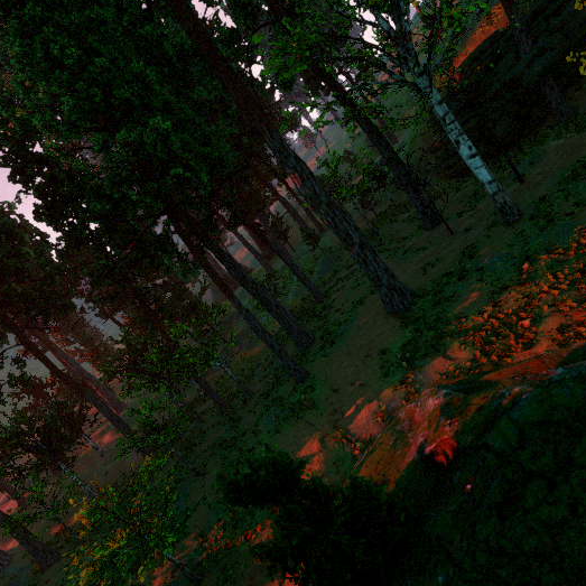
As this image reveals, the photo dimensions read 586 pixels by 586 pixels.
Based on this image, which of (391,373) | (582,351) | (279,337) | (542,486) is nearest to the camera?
(542,486)

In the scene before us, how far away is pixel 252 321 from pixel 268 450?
1362 centimetres

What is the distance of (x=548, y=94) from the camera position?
2455 centimetres

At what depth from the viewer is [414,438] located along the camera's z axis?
8.96 metres

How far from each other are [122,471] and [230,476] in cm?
3031

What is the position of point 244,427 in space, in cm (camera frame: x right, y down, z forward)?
(-295, 821, 2128)

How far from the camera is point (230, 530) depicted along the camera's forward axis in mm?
14181

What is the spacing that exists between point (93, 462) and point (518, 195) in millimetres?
42833

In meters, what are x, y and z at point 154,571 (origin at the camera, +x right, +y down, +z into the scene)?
(-6.21, 12.48, 15.20)

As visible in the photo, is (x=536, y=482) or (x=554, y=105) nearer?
(x=536, y=482)

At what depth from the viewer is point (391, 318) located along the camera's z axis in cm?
1830

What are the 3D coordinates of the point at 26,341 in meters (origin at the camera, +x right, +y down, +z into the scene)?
(-20.12, 3.69, 26.08)

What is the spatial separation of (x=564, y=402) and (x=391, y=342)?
11.9 metres

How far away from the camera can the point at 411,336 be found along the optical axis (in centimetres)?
1606

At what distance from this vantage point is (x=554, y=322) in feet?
37.7

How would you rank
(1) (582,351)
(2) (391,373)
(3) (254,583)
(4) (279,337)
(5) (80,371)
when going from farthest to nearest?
(5) (80,371)
(4) (279,337)
(2) (391,373)
(3) (254,583)
(1) (582,351)

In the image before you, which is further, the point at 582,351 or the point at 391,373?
the point at 391,373

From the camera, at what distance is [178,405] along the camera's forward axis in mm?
35751

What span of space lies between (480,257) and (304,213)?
50.1 m

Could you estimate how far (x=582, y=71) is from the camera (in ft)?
25.8

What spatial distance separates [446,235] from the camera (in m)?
22.3

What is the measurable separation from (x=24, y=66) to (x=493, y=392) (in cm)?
2280
